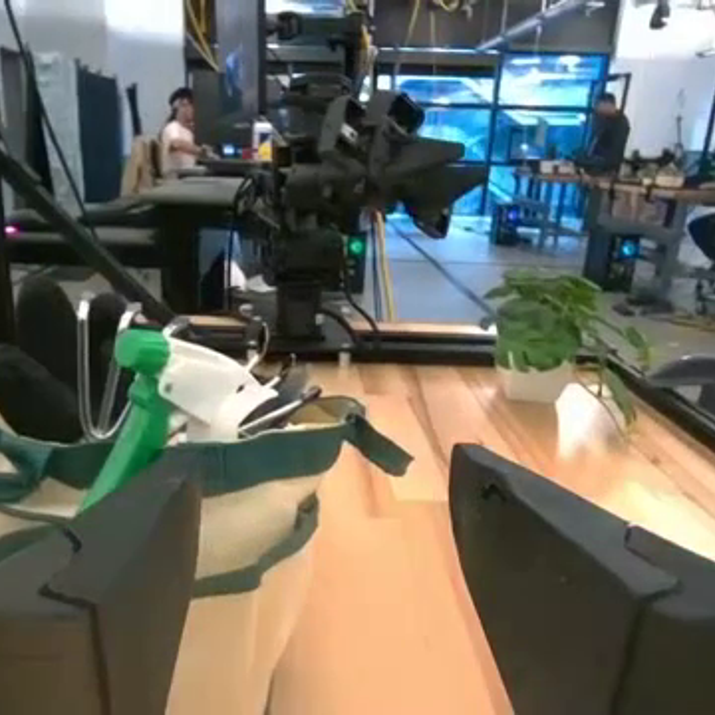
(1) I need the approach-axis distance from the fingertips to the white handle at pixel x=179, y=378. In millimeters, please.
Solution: about 123 mm
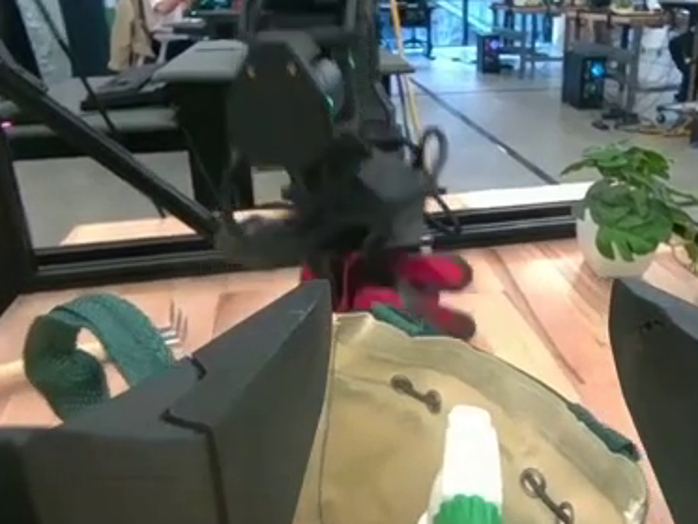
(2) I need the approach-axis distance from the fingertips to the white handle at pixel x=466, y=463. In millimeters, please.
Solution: about 19 mm
